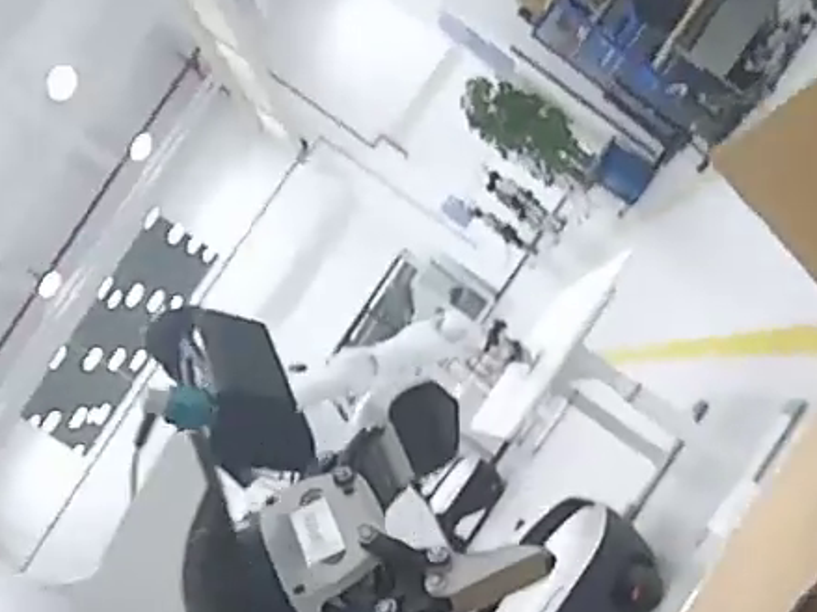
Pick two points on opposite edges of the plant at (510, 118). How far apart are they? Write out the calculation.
Actual size ≈ 114.8 cm
Edges: (463, 89), (590, 166)
Size in pixels = √((590 - 463)² + (166 - 89)²) = 149 px
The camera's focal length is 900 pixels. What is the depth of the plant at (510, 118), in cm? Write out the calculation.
Distance = focal length · actual size / size in pixels = 900 · 114.8 / 149 = 693.4 cm
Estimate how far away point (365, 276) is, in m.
8.175
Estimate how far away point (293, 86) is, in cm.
775.5
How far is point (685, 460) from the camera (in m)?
2.948
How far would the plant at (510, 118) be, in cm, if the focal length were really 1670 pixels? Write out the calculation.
Distance = focal length · actual size / size in pixels = 1670 · 114.8 / 149 = 1286.7 cm
